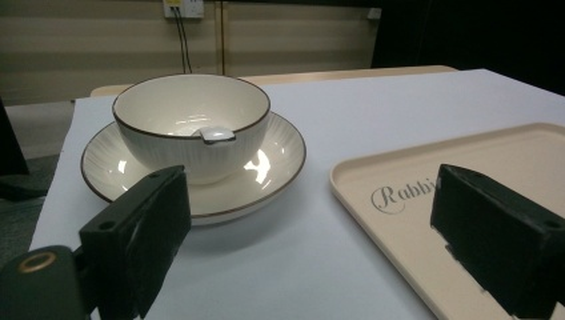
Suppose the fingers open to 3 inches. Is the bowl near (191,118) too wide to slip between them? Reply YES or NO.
YES

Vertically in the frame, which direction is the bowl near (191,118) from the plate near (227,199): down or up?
up

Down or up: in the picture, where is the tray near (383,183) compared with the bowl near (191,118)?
down

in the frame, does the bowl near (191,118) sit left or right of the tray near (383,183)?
left

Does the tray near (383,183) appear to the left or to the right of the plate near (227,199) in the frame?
right

